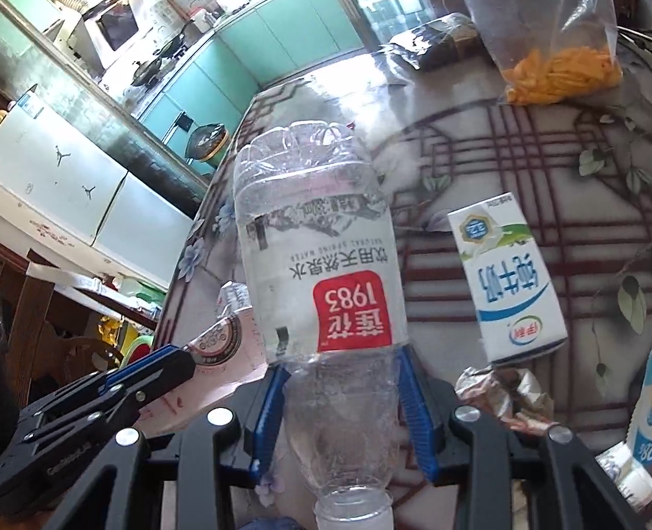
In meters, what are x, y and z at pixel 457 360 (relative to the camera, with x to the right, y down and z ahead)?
(0.092, 0.067, 0.207)

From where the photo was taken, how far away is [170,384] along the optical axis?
15.5 centimetres

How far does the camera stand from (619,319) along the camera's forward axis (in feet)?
0.500

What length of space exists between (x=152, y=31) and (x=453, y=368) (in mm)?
3331

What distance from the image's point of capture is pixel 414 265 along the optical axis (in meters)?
0.258

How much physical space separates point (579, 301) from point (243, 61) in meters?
2.996

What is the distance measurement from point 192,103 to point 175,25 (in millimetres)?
1341

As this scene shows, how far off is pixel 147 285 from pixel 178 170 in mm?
711

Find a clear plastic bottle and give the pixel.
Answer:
(321, 269)

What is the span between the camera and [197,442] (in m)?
0.066

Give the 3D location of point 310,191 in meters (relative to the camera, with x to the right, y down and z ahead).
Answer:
(-0.005, -0.024, 0.104)

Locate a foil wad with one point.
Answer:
(504, 390)

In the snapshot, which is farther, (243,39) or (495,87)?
(243,39)

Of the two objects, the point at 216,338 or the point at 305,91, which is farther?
the point at 305,91

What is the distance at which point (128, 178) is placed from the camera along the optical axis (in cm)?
154.5

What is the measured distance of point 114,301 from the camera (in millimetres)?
671

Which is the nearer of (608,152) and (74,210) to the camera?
(608,152)

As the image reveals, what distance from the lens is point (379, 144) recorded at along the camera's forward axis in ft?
1.142

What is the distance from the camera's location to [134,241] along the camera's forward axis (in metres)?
1.576

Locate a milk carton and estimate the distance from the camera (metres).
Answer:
(509, 280), 0.175 metres
